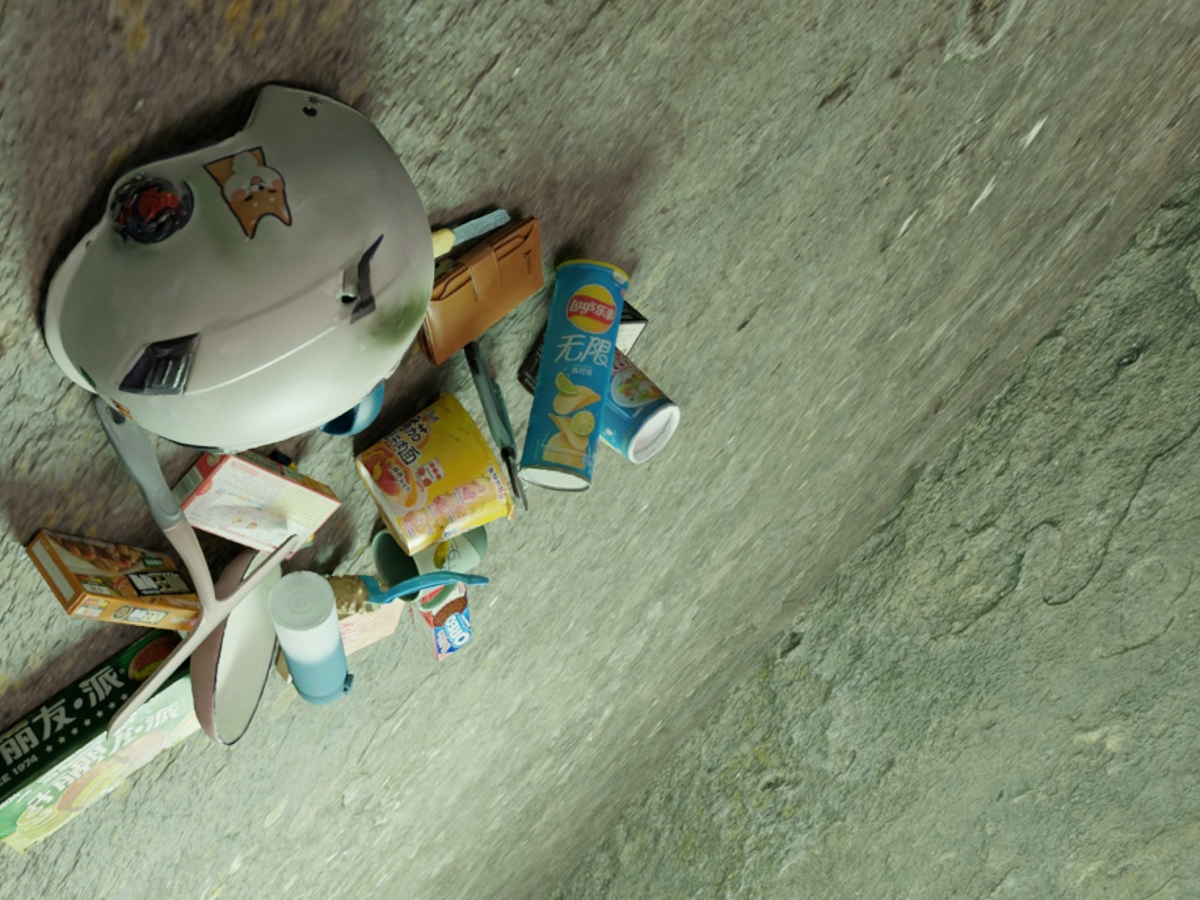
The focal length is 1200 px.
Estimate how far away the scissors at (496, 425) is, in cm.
114.6
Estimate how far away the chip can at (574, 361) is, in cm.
112.7
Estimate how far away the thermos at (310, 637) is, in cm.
123.1
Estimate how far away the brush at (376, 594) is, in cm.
120.0
